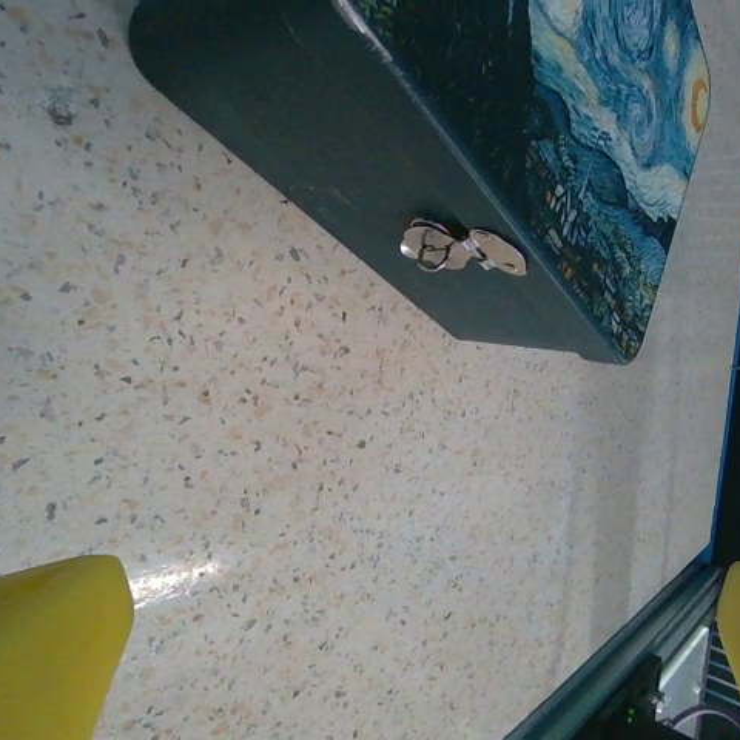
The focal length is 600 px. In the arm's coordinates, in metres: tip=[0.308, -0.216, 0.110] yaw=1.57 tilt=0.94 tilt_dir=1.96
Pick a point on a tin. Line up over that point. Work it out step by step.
Tin: at (306, 125)
Going straight down, the gripper lands at: (126, 462)
Offset right in the image ~ 0.029 m
Offset up in the image ~ 0.083 m
Image right, in the arm's axes = (cos(yaw), sin(yaw)) = (cos(1.57), sin(1.57)) = (0.001, 1.000)
Image up, in the arm's axes = (-sin(yaw), cos(yaw)) = (-1.000, 0.001)
Move = offset right * image right + offset up * image up = 0.029 * (0.001, 1.000) + 0.083 * (-1.000, 0.001) = (-0.083, 0.029) m
Target = tip + move = (0.308, -0.216) + (-0.083, 0.029) = (0.225, -0.187) m
Distance to move = sqrt((-0.083)**2 + 0.029**2) = 0.088 m
Already lined up (within 0.02 m)? 0.088 >= 0.02, so no
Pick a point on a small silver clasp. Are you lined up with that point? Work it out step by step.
Small silver clasp: at (463, 245)
Going straight down, the gripper lands at: (126, 462)
Offset right in the image ~ 0.070 m
Offset up in the image ~ 0.056 m
Image right, in the arm's axes = (cos(yaw), sin(yaw)) = (cos(1.57), sin(1.57)) = (0.001, 1.000)
Image up, in the arm's axes = (-sin(yaw), cos(yaw)) = (-1.000, 0.001)
Move = offset right * image right + offset up * image up = 0.070 * (0.001, 1.000) + 0.056 * (-1.000, 0.001) = (-0.056, 0.070) m
Target = tip + move = (0.308, -0.216) + (-0.056, 0.070) = (0.252, -0.146) m
Distance to move = sqrt((-0.056)**2 + 0.070**2) = 0.090 m
Lined up (within 0.02 m)? 0.090 >= 0.02, so no
